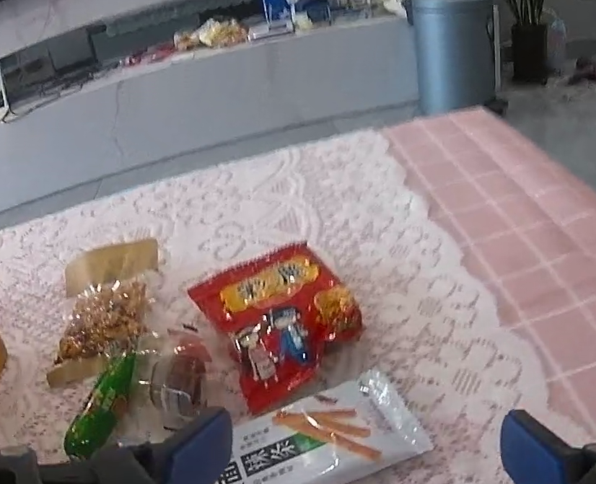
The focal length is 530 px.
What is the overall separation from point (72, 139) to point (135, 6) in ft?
1.63

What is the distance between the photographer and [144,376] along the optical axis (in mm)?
316

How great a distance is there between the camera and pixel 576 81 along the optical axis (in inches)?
68.31

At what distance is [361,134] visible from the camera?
57.1 centimetres

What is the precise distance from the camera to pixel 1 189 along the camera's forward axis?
166.4 centimetres

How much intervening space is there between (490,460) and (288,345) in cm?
12.2

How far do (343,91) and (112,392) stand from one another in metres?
1.52

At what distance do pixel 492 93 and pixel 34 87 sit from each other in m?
1.56

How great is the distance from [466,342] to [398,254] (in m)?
0.10

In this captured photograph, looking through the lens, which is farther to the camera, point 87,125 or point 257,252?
point 87,125

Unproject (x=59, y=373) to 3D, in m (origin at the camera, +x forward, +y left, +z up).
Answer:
(0.333, 0.163, -0.084)

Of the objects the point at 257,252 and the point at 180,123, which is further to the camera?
the point at 180,123

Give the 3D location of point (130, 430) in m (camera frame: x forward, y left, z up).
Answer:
(0.291, 0.100, -0.107)

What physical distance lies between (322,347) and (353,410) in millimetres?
41

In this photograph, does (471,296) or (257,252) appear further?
(257,252)

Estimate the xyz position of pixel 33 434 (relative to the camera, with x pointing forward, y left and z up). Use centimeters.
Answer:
(30.0, 17.2, -11.6)

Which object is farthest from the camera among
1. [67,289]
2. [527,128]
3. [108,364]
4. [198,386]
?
[527,128]

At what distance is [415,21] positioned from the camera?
1499 millimetres

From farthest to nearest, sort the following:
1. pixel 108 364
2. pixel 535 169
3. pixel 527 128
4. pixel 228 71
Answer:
pixel 228 71 > pixel 527 128 > pixel 535 169 > pixel 108 364

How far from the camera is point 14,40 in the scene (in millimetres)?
1642

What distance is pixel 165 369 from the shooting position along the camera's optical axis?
0.28 metres

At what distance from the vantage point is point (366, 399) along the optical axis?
10.62 inches

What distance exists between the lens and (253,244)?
1.401 ft
